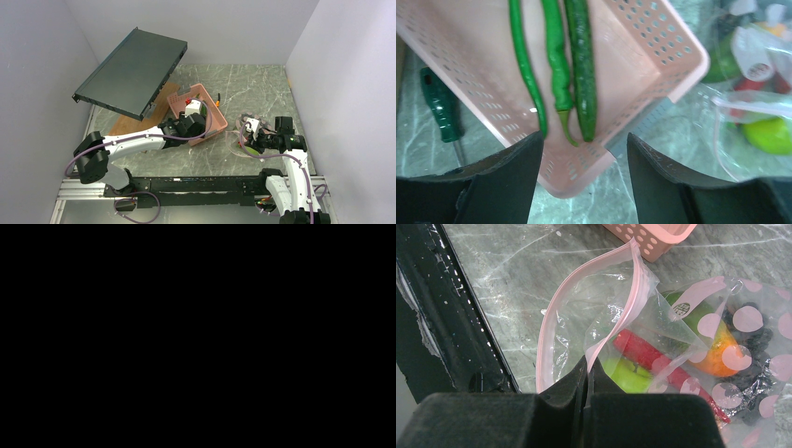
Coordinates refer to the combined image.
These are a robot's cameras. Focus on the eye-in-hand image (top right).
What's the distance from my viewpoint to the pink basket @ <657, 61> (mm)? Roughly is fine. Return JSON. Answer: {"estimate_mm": 273}
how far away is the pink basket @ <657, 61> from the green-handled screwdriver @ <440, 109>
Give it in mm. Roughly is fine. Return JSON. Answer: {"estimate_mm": 271}
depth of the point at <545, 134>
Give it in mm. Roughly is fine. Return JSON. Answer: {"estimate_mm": 256}
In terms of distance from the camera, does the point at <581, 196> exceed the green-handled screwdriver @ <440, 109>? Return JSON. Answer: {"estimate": true}
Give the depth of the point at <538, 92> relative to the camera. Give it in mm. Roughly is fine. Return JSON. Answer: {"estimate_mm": 251}
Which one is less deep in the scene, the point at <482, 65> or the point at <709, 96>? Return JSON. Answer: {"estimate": "point at <482, 65>"}
